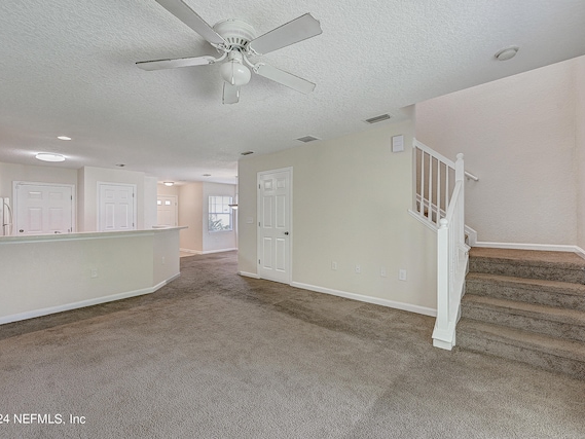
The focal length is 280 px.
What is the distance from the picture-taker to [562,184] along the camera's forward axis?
3.24 meters

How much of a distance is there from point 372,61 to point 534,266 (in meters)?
2.53

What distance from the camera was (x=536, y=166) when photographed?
3416mm

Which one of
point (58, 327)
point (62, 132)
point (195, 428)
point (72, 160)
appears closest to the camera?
point (195, 428)

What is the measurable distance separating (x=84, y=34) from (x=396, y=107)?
269 centimetres

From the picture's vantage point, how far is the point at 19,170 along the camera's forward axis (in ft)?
19.5

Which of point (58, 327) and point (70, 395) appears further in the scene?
point (58, 327)

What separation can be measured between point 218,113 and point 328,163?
1835 mm

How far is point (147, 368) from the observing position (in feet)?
7.42

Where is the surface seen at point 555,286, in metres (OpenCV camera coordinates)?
(2.37, 0.60, 2.43)

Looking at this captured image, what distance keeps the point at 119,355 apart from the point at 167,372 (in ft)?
1.97

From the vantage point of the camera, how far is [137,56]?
2.06 m

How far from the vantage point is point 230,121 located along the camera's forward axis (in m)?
3.50

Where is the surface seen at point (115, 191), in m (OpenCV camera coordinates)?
(-4.21, -0.67, 6.82)

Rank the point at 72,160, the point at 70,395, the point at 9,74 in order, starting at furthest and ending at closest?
the point at 72,160, the point at 9,74, the point at 70,395

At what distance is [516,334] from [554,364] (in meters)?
0.30

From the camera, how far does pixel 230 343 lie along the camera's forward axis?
2678 millimetres

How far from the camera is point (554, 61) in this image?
6.85ft

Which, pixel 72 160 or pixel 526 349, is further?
pixel 72 160

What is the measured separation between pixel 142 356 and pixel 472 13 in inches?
136

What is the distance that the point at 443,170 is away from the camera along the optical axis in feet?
13.5

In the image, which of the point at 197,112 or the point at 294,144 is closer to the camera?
the point at 197,112

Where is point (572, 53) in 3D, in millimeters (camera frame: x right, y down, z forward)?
(2063, -1220, 1986)
